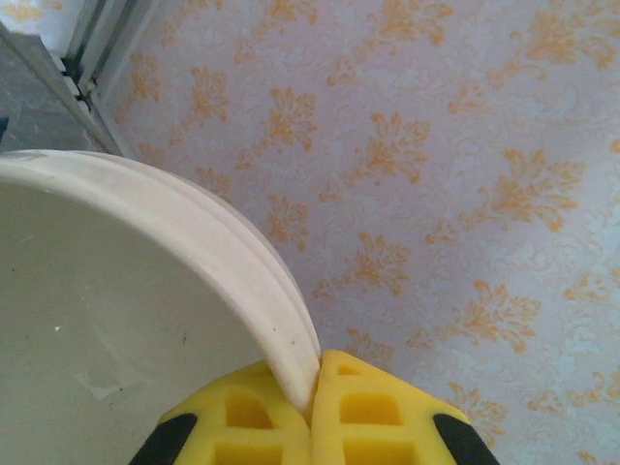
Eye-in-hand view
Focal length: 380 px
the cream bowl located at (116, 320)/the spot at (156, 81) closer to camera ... The cream bowl located at (116, 320)
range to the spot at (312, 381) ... 75 millimeters
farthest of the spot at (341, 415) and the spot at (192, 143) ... The spot at (192, 143)
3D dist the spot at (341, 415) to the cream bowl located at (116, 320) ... 86 millimeters
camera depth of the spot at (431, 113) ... 258 millimeters
